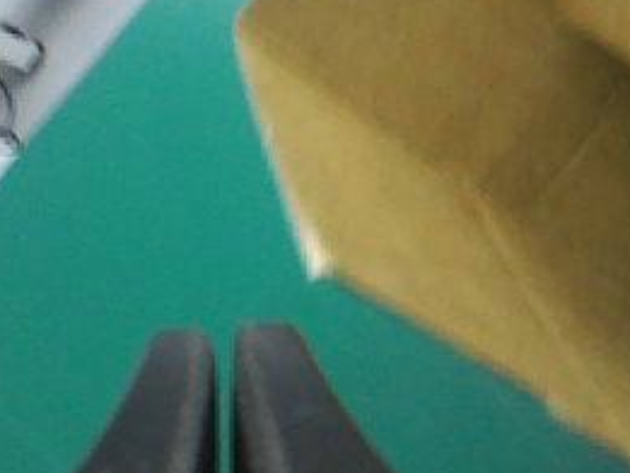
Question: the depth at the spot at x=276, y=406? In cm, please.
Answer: Approx. 10.0 cm.

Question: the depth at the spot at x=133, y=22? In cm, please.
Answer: Approx. 64.2 cm.

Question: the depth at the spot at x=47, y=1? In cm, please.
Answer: Approx. 209.8 cm.

